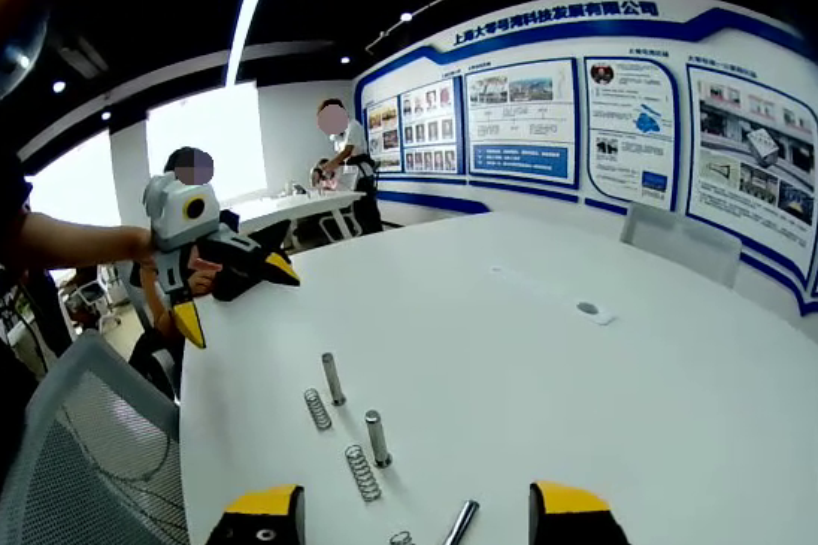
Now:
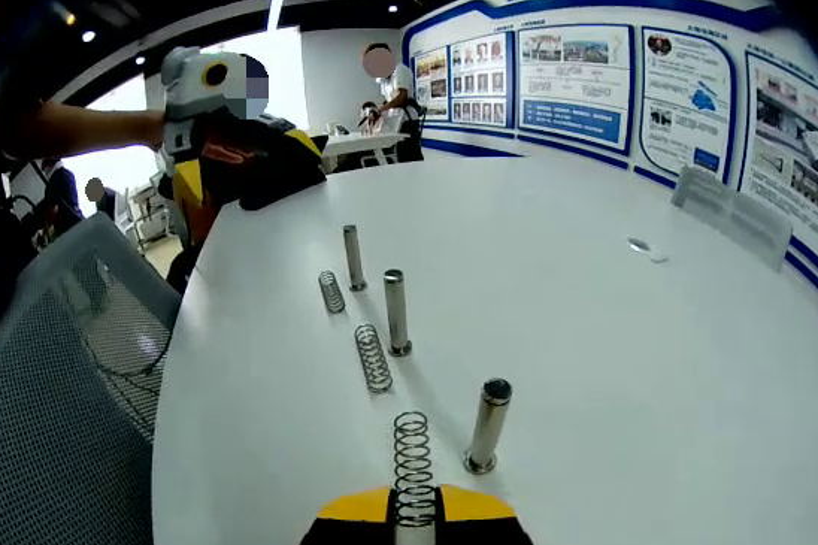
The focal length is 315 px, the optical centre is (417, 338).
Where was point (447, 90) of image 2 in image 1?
[398, 140]
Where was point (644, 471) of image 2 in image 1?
hidden
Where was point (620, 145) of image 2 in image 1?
[569, 180]
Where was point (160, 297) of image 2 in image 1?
[157, 408]
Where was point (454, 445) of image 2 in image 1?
[433, 535]
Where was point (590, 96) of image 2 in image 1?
[537, 134]
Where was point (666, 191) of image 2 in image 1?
[617, 222]
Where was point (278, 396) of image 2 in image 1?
hidden
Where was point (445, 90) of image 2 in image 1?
[397, 140]
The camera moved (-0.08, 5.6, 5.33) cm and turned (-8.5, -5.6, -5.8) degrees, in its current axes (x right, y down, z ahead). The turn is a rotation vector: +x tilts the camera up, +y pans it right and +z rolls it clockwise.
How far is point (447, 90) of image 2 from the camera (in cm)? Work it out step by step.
Same point in image 1: (398, 140)
Lens distortion: too large to triangulate
Estimated depth ≈ 290.6 cm
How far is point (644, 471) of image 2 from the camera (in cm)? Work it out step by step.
Same point in image 1: hidden, so can't triangulate
Estimated depth ≈ 13.3 cm
